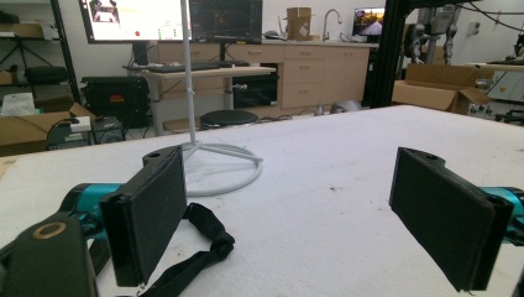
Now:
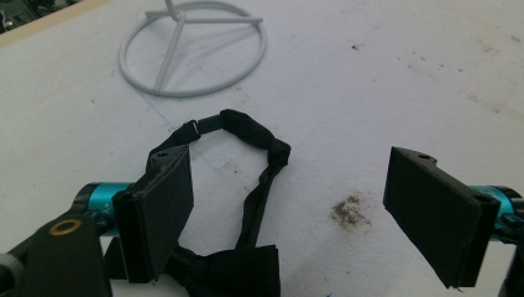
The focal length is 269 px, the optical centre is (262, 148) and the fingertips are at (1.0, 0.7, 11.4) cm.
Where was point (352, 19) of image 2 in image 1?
[338, 171]
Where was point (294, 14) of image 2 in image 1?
[291, 161]
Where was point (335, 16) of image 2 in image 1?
[324, 168]
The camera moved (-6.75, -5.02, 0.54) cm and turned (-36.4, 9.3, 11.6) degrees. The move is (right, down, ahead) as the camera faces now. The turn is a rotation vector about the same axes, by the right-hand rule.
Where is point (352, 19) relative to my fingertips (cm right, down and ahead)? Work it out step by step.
Match in image 1: (338, 171)
Lens distortion: small
Corrected for the turn = (338, 171) rotated by (36.4, -9.3, -11.6) degrees = (285, -28)
Disparity in x = 285 - 352 = -67 px
Pixels from centre = 285 - 262 = 23 px
Depth = (focal length * move right - pixels from centre * move ahead) / disparity = (269 * (-6.75) - 23 * 0.54) / (-67) = (-1815.75 - 12.42) / (-67) = -1828.17 / (-67) = 27.3 cm
Right of the camera: about 9.3 cm
Down from the camera: about -13.2 cm
Offset = (right, down, depth) - fingertips = (9.3, -13.2, 27.3) - (1.0, 0.7, 11.4) = (8.3, -13.9, 15.9) cm
Between the fingers? no
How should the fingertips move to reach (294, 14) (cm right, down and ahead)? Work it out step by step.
Match in image 1: (291, 161)
Lens distortion: small
Corrected for the turn = (291, 161) rotated by (36.4, -9.3, -11.6) degrees = (229, -33)
Disparity in x = 229 - 294 = -65 px
Pixels from centre = 229 - 262 = -33 px
Depth = (focal length * move right - pixels from centre * move ahead) / disparity = (269 * (-6.75) - (-33) * 0.54) / (-65) = (-1815.75 - (-17.82)) / (-65) = -1797.93 / (-65) = 27.7 cm
Right of the camera = (x - centre x) * depth / focal length = (294 - 262) * 27.7 / 269 = 3.3 cm
Down from the camera = (y - centre y) * depth / focal length = (14 - 148) * 27.7 / 269 = -13.8 cm
Offset = (right, down, depth) - fingertips = (3.3, -13.8, 27.7) - (1.0, 0.7, 11.4) = (2.3, -14.5, 16.3) cm
Between the fingers? no
